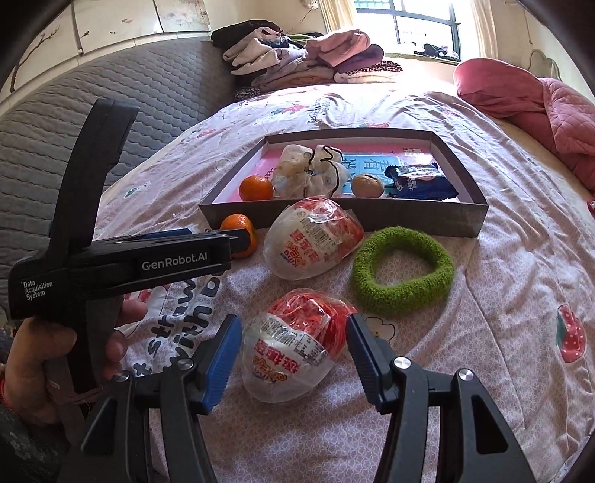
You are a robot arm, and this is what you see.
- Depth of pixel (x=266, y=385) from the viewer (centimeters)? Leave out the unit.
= 10.2
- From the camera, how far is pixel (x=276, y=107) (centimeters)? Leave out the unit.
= 61.6
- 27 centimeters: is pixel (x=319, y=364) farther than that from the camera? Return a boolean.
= False
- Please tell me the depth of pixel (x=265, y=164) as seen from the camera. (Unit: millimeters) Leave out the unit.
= 350
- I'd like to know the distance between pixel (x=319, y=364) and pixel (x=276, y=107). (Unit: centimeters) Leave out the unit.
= 74.8
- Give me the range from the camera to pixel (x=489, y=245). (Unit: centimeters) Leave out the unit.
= 15.6
